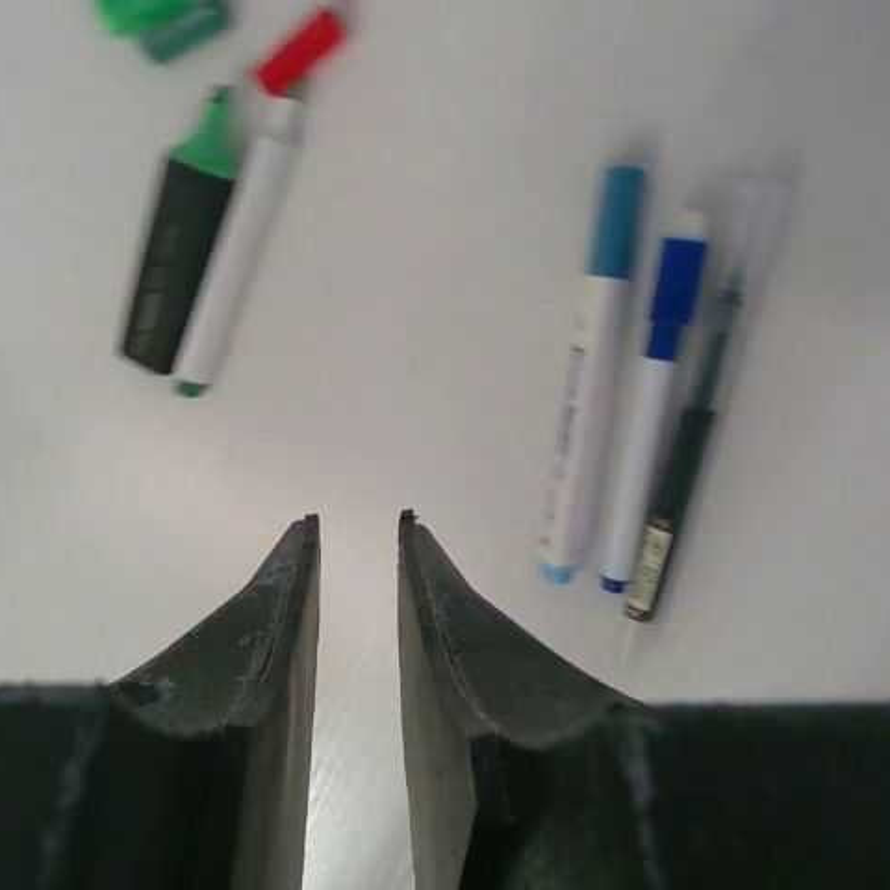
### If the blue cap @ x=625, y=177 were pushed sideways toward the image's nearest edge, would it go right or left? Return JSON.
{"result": "right"}

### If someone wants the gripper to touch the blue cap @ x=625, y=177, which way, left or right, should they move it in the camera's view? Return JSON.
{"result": "right"}

